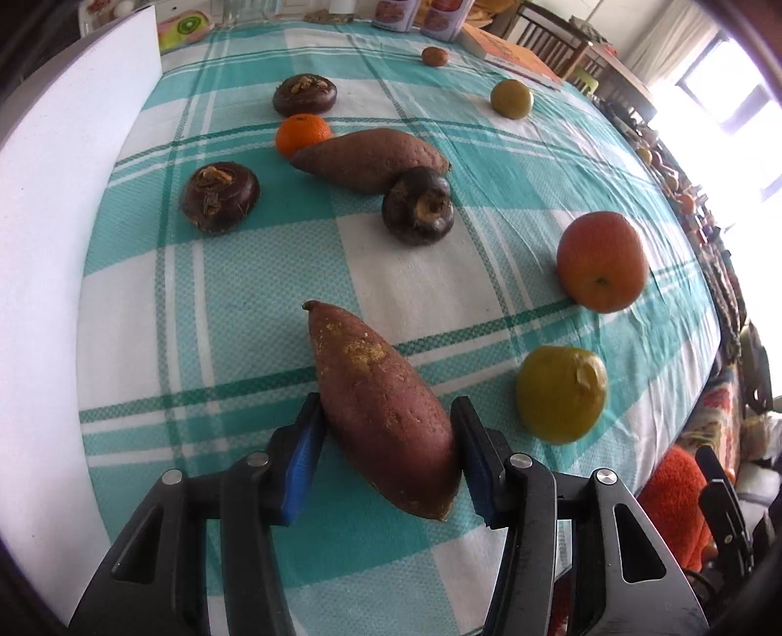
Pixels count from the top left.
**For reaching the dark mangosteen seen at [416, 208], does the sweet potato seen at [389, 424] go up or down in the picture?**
up

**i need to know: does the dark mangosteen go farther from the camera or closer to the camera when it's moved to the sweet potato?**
closer

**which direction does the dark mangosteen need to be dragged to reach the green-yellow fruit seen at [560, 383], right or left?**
right

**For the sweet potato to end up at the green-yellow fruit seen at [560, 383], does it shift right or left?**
right

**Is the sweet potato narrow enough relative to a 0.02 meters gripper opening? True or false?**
false

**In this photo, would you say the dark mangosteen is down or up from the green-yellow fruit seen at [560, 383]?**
up

